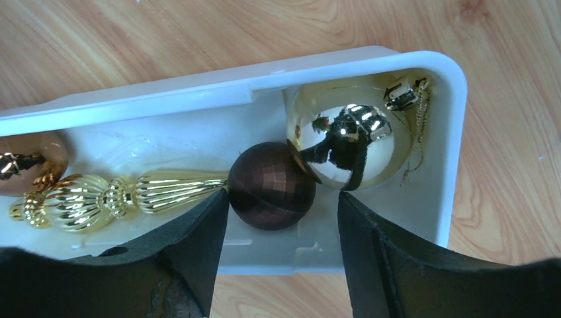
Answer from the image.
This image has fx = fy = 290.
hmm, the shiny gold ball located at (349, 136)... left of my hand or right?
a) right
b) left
a

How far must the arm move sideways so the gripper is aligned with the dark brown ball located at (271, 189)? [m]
0.005 m to the left

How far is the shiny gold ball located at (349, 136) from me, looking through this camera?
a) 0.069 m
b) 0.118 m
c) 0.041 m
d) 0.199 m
b

